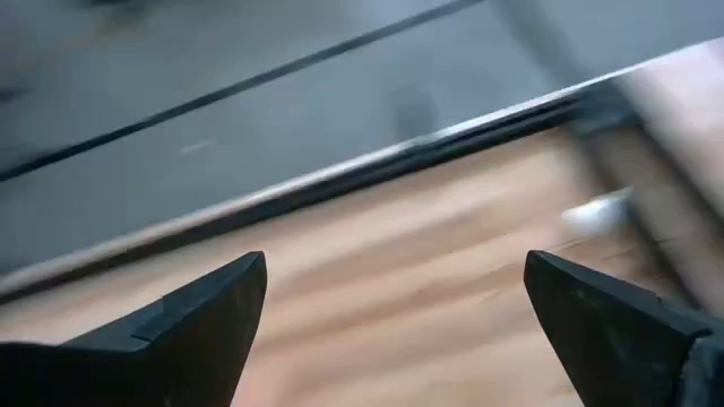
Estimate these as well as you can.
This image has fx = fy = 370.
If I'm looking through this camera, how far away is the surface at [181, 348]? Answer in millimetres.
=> 66 millimetres
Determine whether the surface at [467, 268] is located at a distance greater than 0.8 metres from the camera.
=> No
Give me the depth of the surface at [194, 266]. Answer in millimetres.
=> 418 millimetres
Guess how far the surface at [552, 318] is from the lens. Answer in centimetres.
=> 9.4 centimetres
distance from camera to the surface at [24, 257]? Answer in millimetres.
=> 1853 millimetres
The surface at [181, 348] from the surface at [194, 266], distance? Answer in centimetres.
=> 39.3 centimetres
